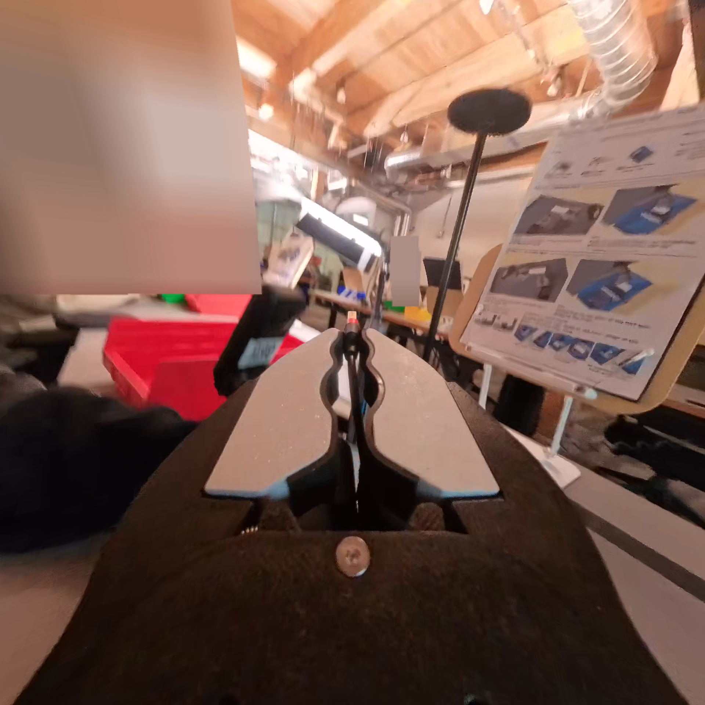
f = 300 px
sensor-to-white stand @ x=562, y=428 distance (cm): 50
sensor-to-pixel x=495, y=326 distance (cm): 55
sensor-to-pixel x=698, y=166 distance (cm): 40
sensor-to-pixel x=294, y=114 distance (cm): 443
